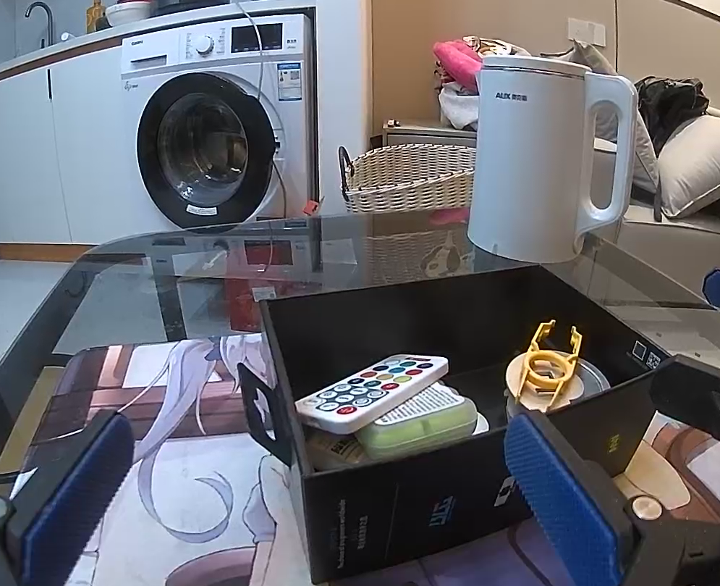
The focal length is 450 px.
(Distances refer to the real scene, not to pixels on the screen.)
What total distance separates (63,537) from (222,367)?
0.230 m

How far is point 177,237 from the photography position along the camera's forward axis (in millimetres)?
552

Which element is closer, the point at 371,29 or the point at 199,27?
the point at 199,27

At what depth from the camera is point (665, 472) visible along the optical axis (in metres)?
0.195

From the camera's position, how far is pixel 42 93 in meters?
1.245

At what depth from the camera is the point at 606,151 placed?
934 millimetres

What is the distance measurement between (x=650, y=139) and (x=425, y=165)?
733 mm

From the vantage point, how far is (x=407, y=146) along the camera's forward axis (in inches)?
51.29

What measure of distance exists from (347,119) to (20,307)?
1.306 m

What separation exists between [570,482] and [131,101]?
4.768 ft

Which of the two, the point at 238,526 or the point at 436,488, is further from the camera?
the point at 238,526

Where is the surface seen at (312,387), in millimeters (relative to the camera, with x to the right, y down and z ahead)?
(-27, 54, 249)

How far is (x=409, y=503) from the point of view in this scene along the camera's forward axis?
141 millimetres

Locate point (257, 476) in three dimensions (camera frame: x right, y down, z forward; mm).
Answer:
(-50, 93, 208)

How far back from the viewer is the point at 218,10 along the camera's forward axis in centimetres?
107.3

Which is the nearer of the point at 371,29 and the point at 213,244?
the point at 213,244

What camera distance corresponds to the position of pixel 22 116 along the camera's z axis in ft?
4.225

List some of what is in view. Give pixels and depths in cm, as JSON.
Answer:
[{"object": "printed mat", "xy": [194, 526], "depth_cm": 17.5}, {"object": "black box", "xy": [418, 497], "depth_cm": 14.2}, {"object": "white kettle", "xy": [548, 157], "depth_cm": 42.5}, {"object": "washing machine", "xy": [223, 128], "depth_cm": 128.1}, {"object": "pale green case", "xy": [422, 425], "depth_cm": 18.6}, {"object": "white remote", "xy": [373, 392], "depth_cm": 20.3}]
